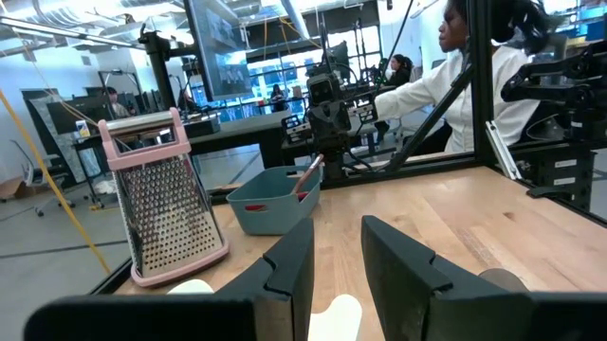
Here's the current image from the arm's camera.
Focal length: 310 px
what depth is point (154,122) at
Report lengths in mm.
465mm
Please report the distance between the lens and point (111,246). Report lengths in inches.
112.8in
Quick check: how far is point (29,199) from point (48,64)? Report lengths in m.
2.055m
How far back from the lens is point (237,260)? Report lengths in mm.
508mm
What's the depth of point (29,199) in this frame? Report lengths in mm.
4648mm
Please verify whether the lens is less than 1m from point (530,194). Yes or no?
yes
